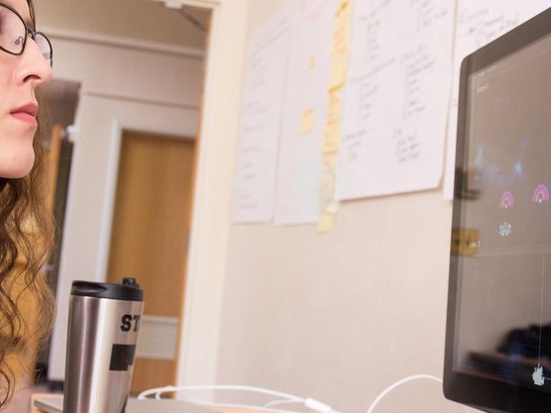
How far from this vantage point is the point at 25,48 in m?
0.88

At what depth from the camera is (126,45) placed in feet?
17.5

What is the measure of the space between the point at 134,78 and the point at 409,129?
4.04 meters

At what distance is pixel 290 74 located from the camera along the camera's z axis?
257cm

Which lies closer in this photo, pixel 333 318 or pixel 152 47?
pixel 333 318

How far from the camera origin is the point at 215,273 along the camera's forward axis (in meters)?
3.19

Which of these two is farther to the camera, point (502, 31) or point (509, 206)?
point (502, 31)

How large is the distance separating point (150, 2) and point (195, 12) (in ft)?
1.11

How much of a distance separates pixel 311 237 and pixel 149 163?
3.66m

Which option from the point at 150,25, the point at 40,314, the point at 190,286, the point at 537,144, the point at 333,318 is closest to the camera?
the point at 537,144

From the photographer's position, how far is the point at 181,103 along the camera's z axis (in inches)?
217

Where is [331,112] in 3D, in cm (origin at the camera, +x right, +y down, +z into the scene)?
(15, -26, 214)

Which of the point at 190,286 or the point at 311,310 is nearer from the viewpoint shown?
the point at 311,310

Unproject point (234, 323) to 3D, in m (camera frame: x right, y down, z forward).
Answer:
(-0.15, 0.44, 2.92)

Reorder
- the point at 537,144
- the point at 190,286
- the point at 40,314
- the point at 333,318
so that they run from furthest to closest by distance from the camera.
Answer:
the point at 190,286 → the point at 333,318 → the point at 40,314 → the point at 537,144

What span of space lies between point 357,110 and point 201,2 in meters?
1.55

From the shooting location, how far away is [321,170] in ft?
7.04

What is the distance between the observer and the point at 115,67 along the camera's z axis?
539cm

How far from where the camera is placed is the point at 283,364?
90.8 inches

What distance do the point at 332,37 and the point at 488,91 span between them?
141 cm

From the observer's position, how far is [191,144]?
5729 millimetres

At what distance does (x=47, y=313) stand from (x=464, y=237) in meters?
0.65

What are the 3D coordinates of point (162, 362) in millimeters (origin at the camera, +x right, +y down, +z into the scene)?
(-820, 1140, 5669)
